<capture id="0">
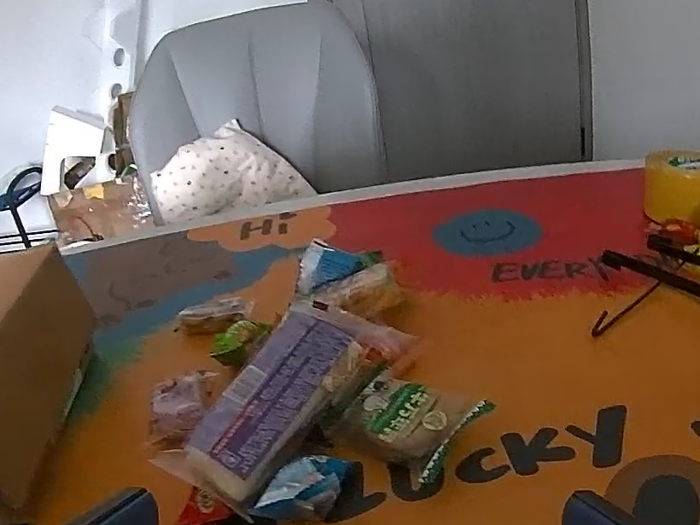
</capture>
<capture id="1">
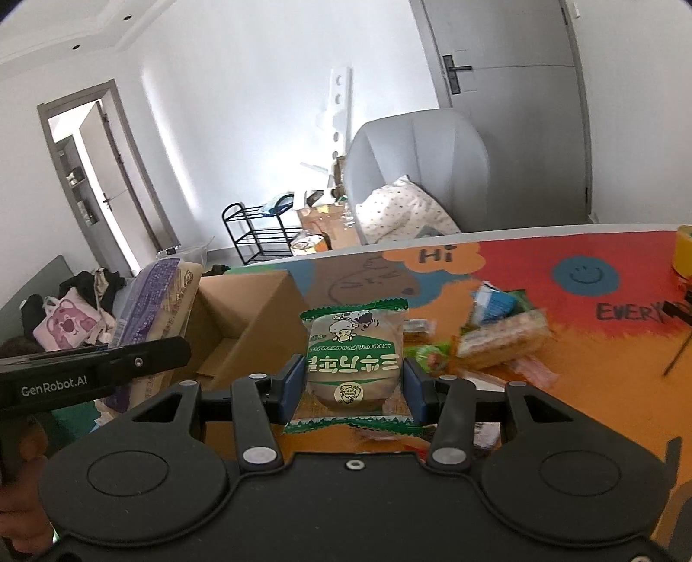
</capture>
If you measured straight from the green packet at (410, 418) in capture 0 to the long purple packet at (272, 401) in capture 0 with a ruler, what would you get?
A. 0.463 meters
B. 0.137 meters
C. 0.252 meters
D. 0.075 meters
D
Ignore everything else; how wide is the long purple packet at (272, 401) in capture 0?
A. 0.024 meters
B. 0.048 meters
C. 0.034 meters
B
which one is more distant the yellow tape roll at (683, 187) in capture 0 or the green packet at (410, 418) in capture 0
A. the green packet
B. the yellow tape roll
B
